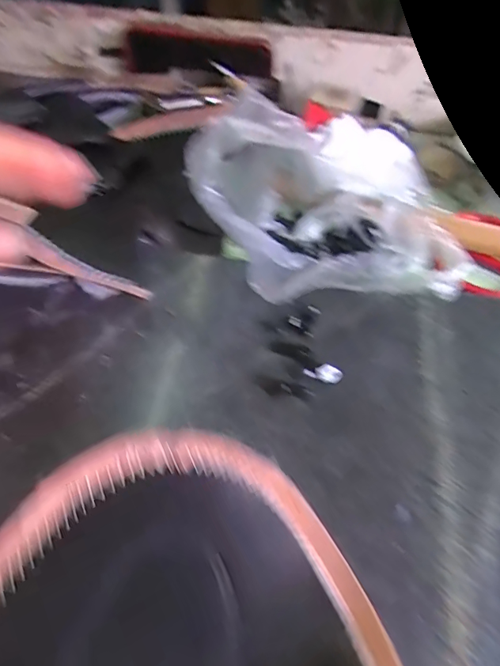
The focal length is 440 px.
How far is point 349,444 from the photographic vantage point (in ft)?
0.890

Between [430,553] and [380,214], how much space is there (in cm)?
26.2

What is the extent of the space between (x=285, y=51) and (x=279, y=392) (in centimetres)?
38.2

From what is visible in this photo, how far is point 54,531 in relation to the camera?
22.2 cm

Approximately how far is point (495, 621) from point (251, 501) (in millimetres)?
136

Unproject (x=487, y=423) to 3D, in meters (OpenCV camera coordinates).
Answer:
(0.151, 0.058, 0.281)

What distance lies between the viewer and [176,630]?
0.665ft

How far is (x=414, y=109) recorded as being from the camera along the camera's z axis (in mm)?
480

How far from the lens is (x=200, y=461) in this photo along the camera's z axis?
0.754 feet

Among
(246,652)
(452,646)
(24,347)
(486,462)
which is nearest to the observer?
(246,652)

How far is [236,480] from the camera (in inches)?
9.10

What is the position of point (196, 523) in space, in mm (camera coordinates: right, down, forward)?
(-27, 96, 223)

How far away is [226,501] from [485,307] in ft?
0.797

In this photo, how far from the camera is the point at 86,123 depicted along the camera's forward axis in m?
0.440

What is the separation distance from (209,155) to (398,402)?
19.1 centimetres

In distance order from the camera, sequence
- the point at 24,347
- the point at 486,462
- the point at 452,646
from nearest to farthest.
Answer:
the point at 452,646, the point at 486,462, the point at 24,347

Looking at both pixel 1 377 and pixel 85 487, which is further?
pixel 1 377

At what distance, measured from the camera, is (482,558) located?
0.238 m

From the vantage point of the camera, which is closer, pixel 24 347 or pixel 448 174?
pixel 24 347

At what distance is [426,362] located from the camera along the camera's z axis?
30.5 centimetres

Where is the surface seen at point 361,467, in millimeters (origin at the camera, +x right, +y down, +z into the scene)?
(67, 80, 263)

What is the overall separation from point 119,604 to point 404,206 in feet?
1.127
